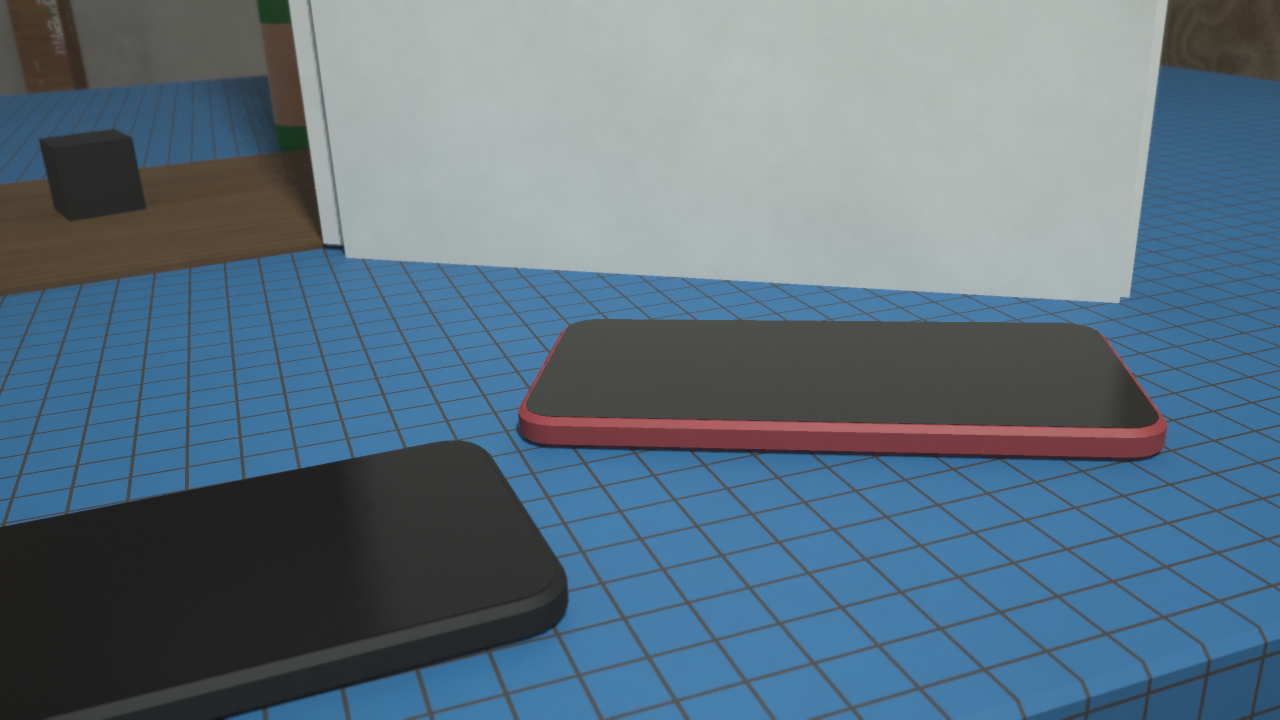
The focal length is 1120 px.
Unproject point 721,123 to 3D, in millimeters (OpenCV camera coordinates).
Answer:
(28, -80, 381)

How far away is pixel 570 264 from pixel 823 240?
0.095 m

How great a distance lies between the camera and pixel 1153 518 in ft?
0.774

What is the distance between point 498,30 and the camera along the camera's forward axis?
39.3 cm

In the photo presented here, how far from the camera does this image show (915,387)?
28.4cm

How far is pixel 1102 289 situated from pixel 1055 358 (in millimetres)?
78

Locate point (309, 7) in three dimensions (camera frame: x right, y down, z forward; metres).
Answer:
(-0.124, -0.132, 0.420)

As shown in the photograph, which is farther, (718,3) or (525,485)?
(718,3)

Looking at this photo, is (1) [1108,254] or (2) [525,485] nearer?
(2) [525,485]

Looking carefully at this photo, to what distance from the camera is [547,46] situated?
1.279 ft

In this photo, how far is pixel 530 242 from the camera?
41.9cm

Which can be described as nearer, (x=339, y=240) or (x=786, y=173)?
(x=786, y=173)

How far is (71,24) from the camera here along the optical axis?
2.106m

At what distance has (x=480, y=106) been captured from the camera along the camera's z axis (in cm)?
40.5

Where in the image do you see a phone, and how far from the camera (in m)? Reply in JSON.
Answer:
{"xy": [842, 389], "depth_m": 0.285}

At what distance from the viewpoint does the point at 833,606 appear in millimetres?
210

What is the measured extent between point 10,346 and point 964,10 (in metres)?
0.321

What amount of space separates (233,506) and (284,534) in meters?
0.019
